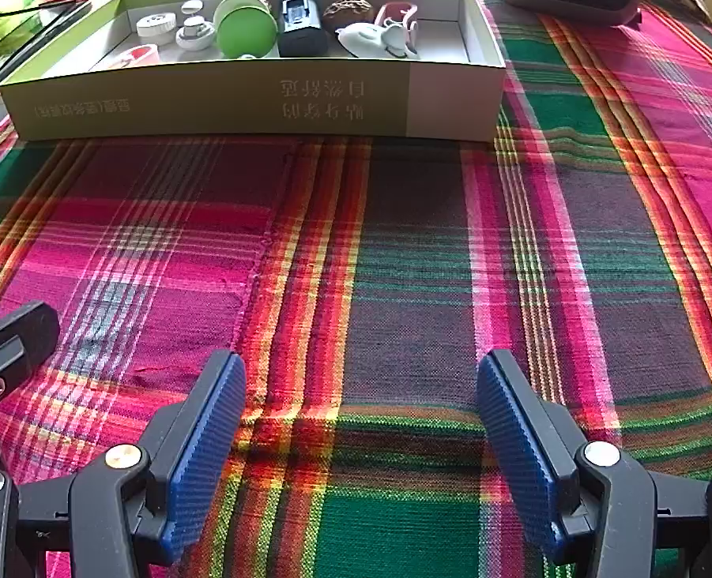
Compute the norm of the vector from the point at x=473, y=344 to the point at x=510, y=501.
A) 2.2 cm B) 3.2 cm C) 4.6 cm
C) 4.6 cm

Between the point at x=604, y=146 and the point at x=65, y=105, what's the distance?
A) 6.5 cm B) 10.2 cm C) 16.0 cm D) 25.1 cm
D) 25.1 cm

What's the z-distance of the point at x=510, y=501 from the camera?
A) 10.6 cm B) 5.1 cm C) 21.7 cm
A) 10.6 cm

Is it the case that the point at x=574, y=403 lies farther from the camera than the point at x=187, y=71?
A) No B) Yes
A) No

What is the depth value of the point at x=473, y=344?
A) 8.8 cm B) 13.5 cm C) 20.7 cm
B) 13.5 cm

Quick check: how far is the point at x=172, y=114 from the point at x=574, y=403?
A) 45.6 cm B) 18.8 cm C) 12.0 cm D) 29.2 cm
B) 18.8 cm

